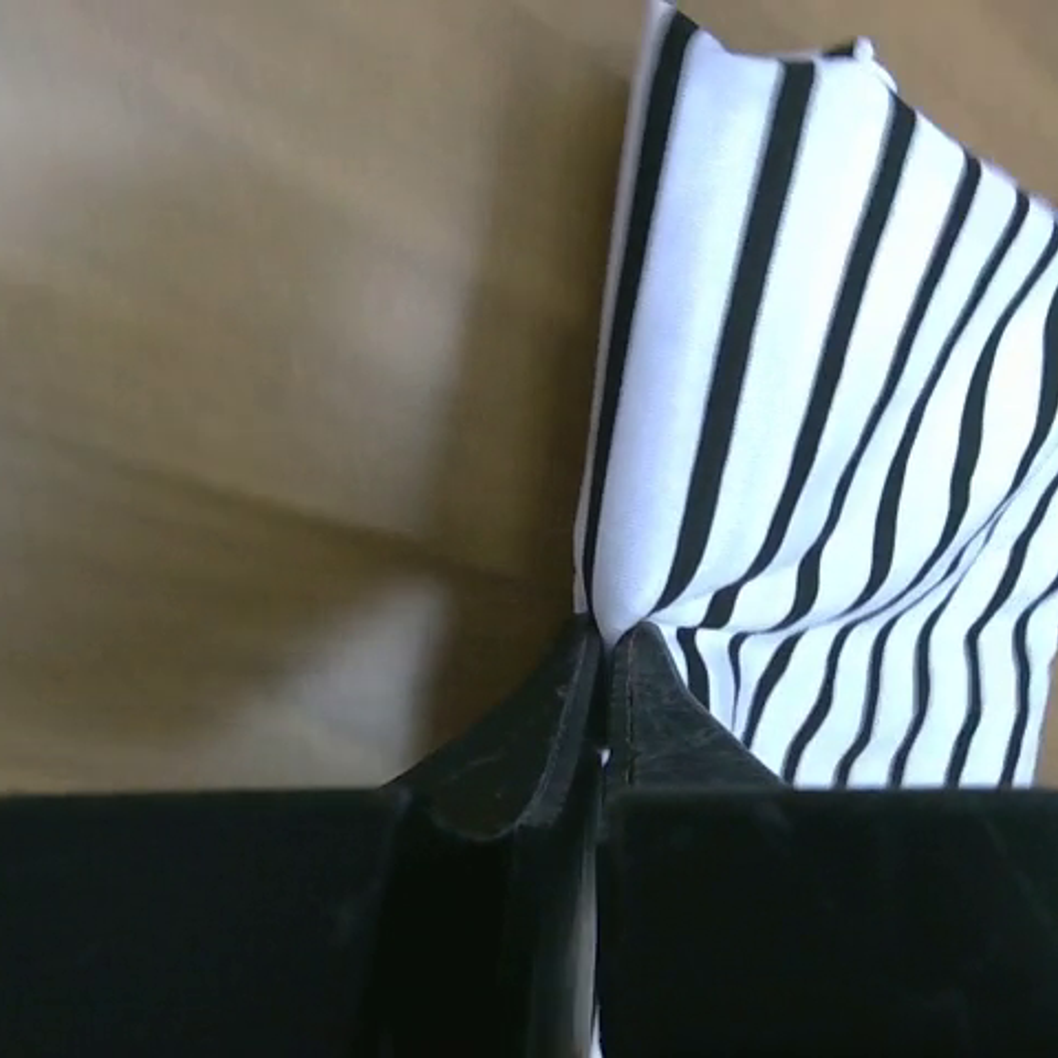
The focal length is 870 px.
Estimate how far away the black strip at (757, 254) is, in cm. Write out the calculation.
Real size ≈ 9.0 cm
Opposite edges: (677, 595), (802, 63)
Size in the image = √((802 - 677)² + (595 - 63)²) = 546 px
Depth = focal length · real size / size in the image = 870 · 9.0 / 546 = 14.3 cm
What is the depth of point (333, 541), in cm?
15.4
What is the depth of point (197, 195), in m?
0.130
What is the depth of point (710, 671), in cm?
18.1
